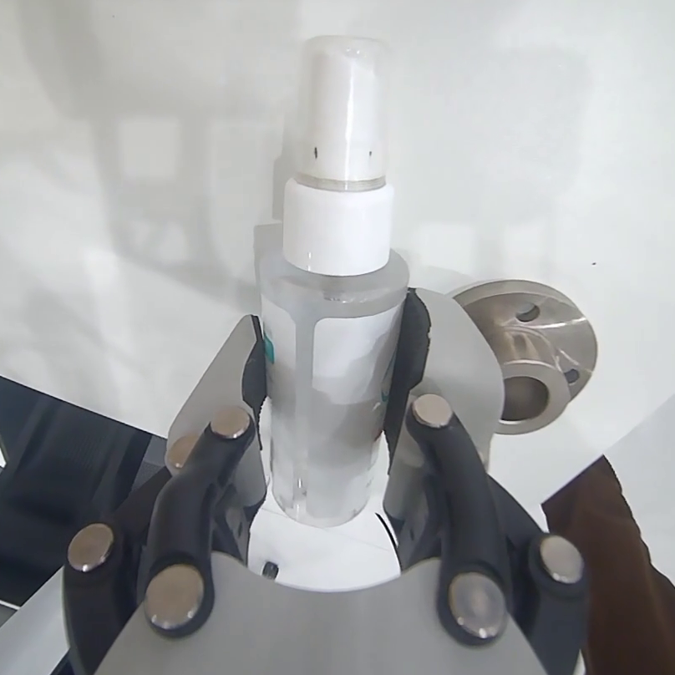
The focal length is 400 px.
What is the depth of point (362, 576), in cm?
144.7
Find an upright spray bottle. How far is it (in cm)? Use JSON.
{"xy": [327, 418], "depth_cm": 11.1}
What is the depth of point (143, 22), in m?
0.099
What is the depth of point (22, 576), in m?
0.535
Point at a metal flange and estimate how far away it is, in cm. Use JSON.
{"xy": [524, 367], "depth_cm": 11.4}
